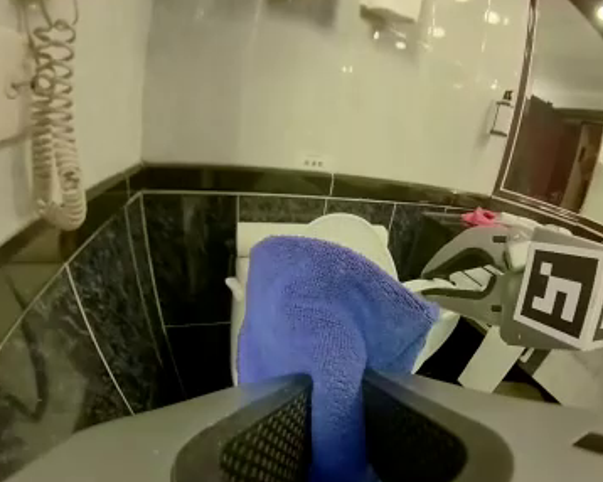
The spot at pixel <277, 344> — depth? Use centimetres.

~10.2 centimetres

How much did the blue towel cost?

The photo doesn't show that.

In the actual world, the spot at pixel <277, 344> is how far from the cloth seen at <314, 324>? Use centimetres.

~1.9 centimetres

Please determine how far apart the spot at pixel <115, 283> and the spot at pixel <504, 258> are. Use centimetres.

~55.7 centimetres

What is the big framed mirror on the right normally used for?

It is used for looking at your own reflection, such as when grooming.

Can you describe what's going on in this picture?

A gripper with two dark, textured finger pads is holding a blue towel in a bathroom, in front of a white toilet. The lower walls have dark marbled tiles and the upper walls are light and glossy, with a coiled cord hanging on the left. On the right there is a mirror and a grey device with a black-and-white square marker.

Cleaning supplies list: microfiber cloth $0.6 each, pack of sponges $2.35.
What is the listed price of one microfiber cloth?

$0.6 each

